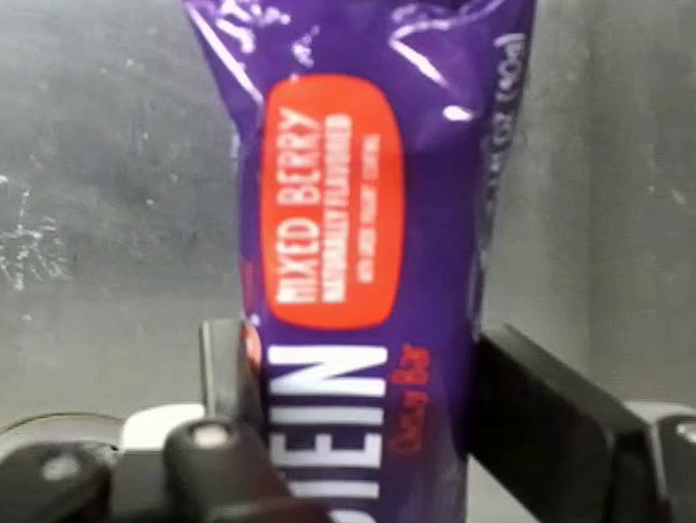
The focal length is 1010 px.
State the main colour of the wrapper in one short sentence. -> The wrapper is mainly purple.
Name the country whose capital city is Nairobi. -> Kenya
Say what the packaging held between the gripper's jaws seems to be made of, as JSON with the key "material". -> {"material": "shiny plastic film"}
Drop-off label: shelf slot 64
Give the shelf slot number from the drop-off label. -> Slot 64
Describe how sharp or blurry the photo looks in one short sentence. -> The photo is somewhat blurry, so the smaller print is hard to read.
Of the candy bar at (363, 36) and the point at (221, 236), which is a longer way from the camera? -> the point at (221, 236)
